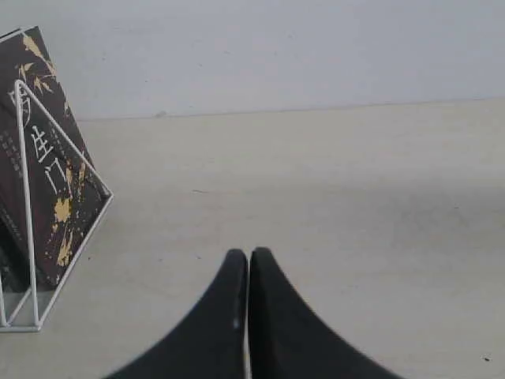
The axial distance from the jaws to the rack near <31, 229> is 19 cm.
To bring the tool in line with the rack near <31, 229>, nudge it left.
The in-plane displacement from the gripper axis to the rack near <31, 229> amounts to 18 cm left and 9 cm down.
